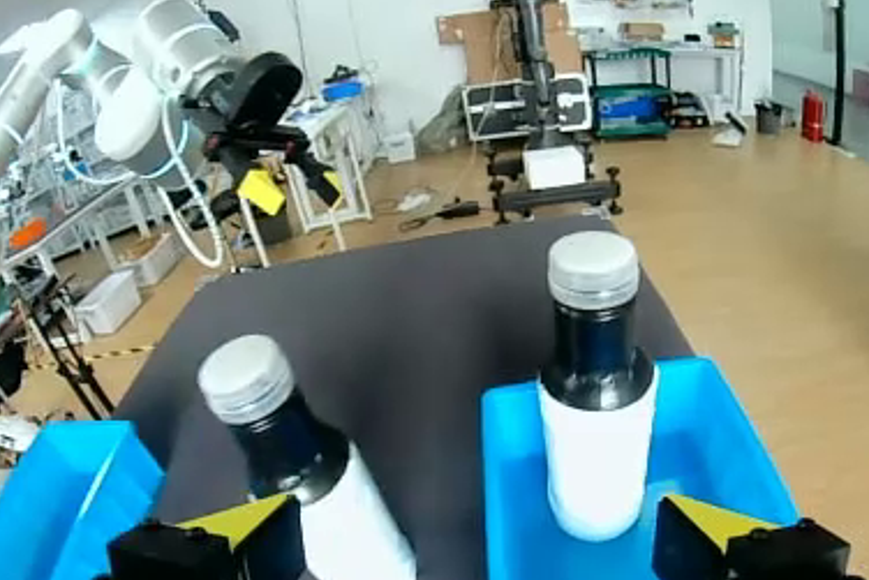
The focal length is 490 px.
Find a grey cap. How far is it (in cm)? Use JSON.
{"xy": [590, 264], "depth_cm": 20.2}
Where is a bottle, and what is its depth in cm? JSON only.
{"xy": [359, 555], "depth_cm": 24.3}
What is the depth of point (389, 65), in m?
3.608
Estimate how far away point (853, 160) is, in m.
2.856
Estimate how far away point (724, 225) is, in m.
2.242
